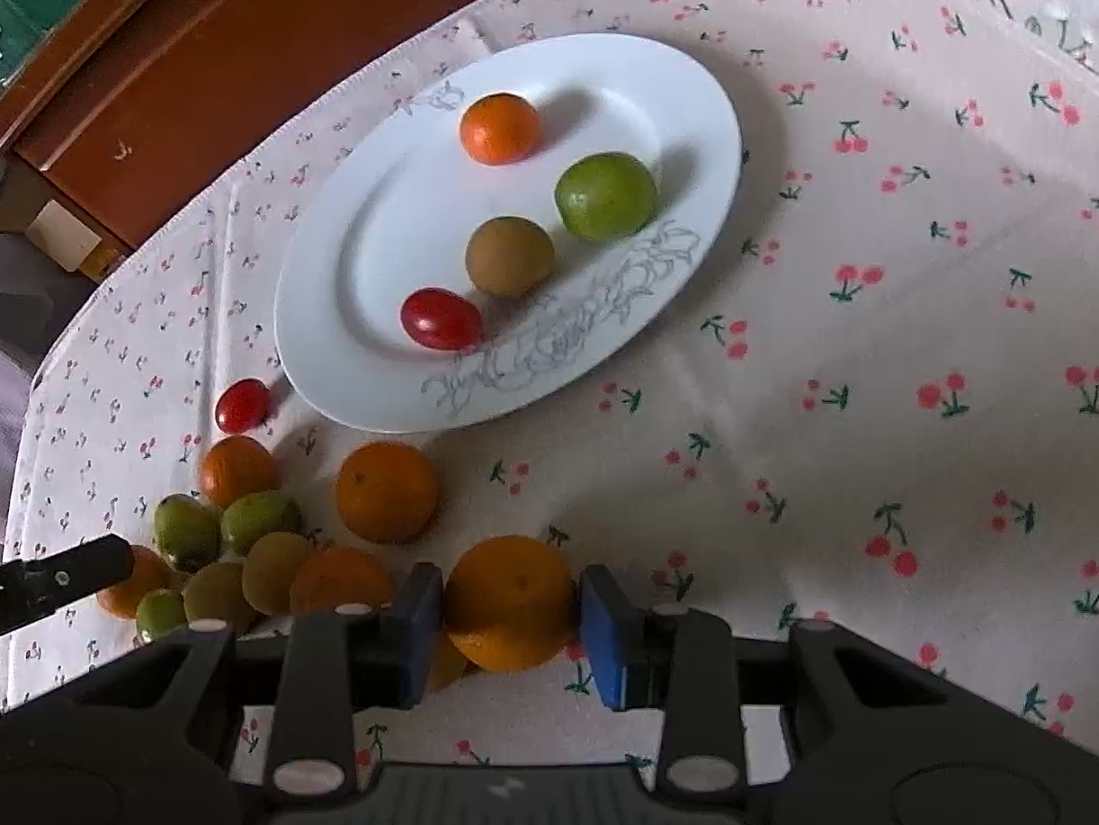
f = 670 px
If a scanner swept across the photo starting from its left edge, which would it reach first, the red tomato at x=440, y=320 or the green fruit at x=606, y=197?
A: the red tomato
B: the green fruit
A: the red tomato
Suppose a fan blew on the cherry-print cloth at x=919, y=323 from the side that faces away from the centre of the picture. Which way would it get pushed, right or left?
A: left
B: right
A: left
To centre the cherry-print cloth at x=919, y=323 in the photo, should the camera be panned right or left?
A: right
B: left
A: right
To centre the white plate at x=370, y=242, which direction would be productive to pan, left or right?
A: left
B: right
A: left
